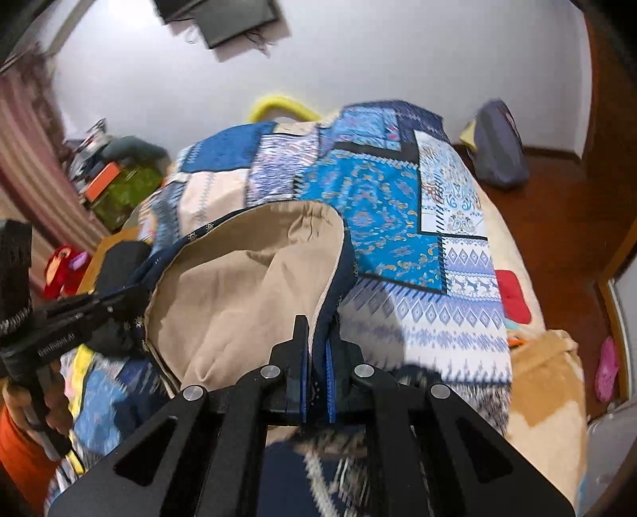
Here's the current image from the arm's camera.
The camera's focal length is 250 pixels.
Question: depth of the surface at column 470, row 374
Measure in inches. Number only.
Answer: 7.5

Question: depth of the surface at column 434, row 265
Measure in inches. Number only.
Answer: 12.1

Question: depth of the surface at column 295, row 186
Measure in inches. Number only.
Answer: 17.0

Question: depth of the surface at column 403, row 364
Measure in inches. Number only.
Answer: 8.8

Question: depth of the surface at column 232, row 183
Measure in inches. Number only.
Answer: 20.7

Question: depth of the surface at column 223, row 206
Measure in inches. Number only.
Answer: 20.6

